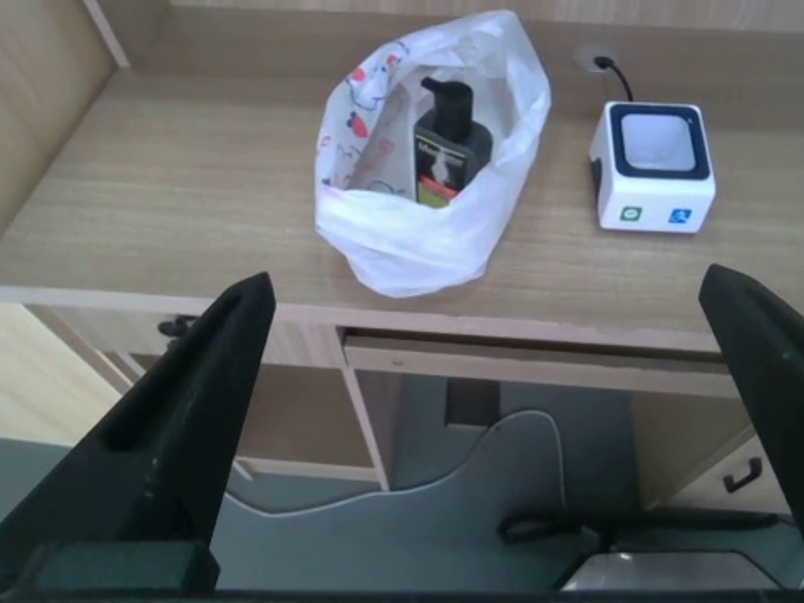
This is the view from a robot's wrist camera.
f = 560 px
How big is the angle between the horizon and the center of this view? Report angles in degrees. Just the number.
55
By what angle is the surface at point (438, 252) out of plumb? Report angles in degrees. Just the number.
11
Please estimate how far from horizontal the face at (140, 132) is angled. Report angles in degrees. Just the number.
0
